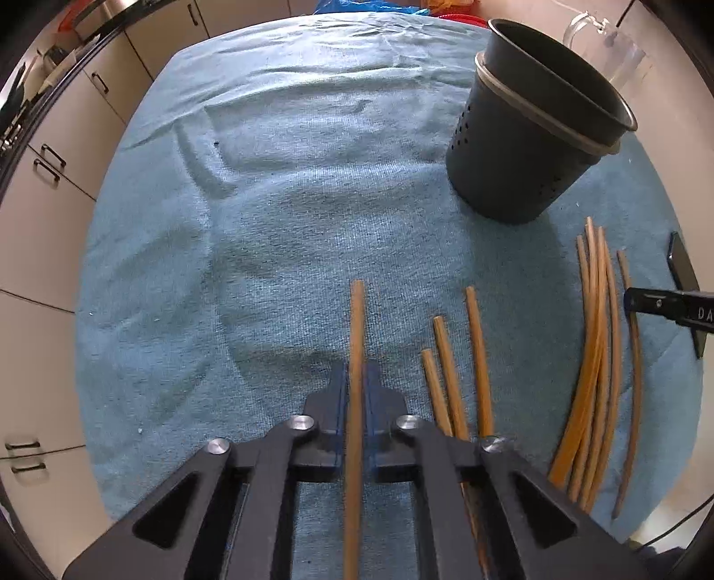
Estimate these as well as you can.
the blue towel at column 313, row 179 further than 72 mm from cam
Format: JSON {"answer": true}
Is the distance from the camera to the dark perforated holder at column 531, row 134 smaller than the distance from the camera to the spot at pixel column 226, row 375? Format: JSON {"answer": true}
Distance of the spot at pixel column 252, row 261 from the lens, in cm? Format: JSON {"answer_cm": 13.9}
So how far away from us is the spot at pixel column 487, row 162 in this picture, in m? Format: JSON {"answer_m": 0.114}
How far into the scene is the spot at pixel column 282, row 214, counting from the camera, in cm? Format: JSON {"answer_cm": 14.6}
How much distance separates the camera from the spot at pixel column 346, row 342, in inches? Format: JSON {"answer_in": 5.2}
